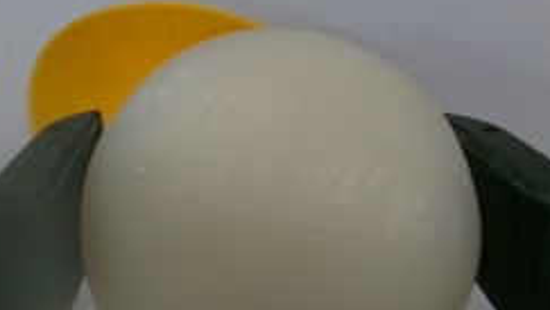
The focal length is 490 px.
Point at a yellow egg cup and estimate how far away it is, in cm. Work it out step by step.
Position in the image: (105, 50)
Opposite edges: (27, 112), (195, 5)
Size in pixels = sqrt((195 - 27)**2 + (112 - 5)**2) = 199 px
Actual size ~ 5.8 cm
Distance = focal length * actual size / size in pixels = 490 * 5.8 / 199 = 14.3 cm
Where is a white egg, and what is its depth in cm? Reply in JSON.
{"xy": [281, 216], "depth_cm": 7.0}
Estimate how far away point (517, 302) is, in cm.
7.4
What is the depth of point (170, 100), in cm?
7.9
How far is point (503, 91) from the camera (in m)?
0.183
